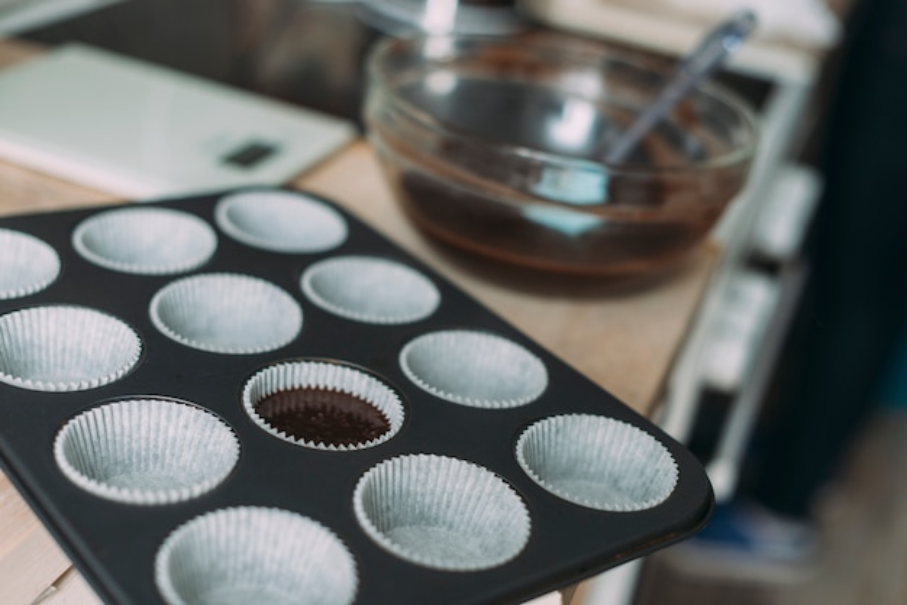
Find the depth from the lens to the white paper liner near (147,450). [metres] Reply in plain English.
The white paper liner near (147,450) sits about 0.706 m away.
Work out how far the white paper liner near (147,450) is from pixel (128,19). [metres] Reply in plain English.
I get 0.585 m.
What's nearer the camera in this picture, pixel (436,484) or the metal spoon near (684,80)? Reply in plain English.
Pixel (436,484) is in front.
